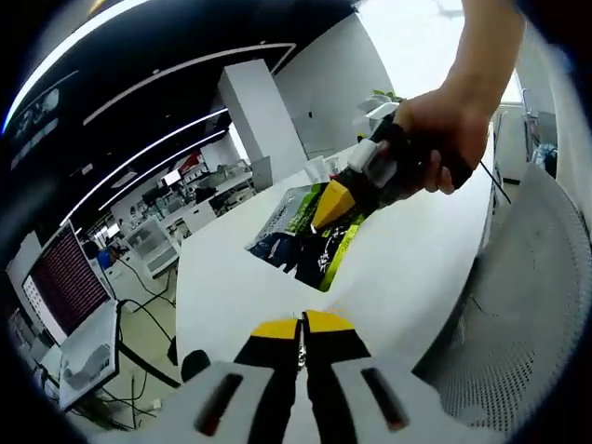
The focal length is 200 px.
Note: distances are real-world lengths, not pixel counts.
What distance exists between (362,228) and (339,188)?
0.312 m

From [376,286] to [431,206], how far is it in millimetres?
277

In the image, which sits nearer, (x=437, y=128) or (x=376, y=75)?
(x=437, y=128)

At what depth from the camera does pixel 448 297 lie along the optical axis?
20.6 centimetres

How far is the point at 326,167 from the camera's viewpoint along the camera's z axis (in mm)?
447

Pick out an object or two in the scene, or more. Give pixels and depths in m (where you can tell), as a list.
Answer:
- monitor (67, 278)
- white table (407, 278): 0.275 m
- flat dark pouch (297, 246): 0.196 m

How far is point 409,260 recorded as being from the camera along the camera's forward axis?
0.307m

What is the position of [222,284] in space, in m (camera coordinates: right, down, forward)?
(-0.195, 0.165, 0.479)

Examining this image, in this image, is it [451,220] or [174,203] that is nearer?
[451,220]

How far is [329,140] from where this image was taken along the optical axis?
130.94 inches

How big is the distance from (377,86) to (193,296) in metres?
2.985

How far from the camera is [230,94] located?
2571 mm

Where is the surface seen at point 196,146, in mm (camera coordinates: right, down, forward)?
(-2949, -2241, 5010)

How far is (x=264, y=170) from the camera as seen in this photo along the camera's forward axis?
2299 mm

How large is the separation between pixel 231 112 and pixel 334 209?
3489 mm

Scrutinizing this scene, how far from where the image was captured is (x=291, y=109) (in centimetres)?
360.6

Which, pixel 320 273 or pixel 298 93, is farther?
pixel 298 93

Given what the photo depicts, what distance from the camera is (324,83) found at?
8.795 feet
